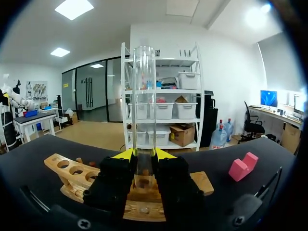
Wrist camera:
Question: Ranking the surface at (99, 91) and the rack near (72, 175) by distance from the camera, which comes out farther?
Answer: Between the rack near (72, 175) and the surface at (99, 91), the one that lies farther from the camera is the surface at (99, 91).

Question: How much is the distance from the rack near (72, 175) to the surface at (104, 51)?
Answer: The distance of the rack near (72, 175) from the surface at (104, 51) is about 3.76 m.

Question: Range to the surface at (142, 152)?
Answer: From the lens, the surface at (142, 152) is about 0.10 m away.

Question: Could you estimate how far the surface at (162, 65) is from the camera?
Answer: Looking through the camera, the surface at (162, 65) is about 1.63 m away.

